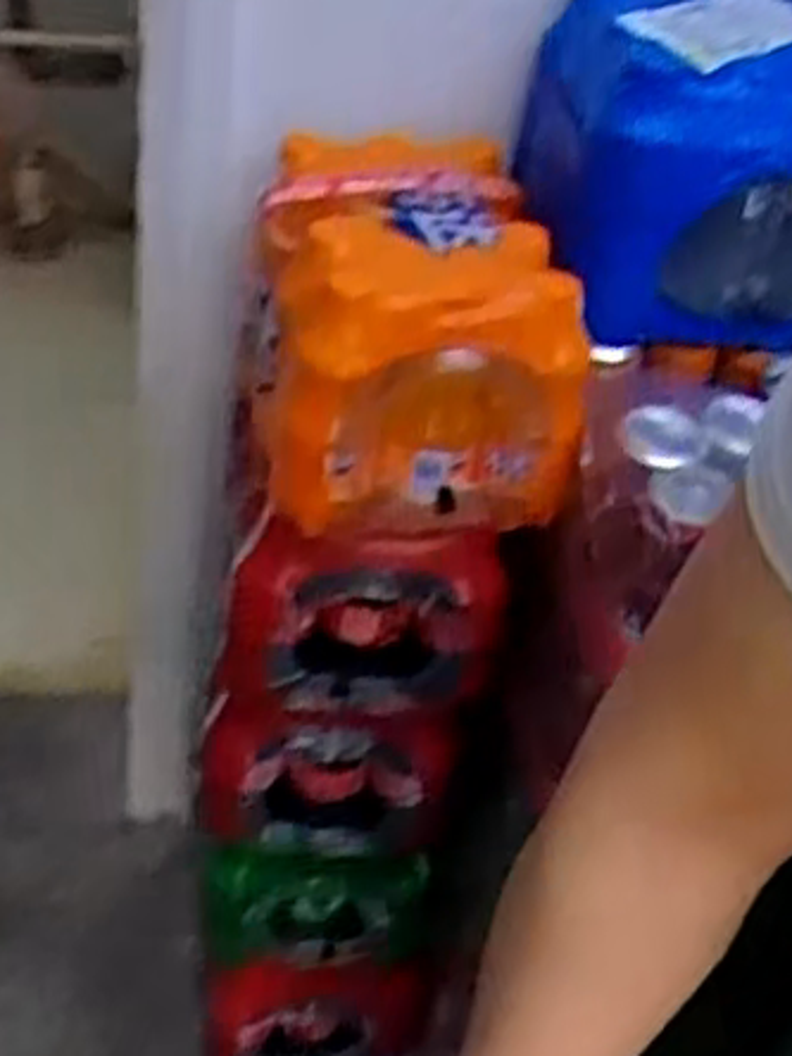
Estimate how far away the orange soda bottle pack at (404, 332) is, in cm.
89.5
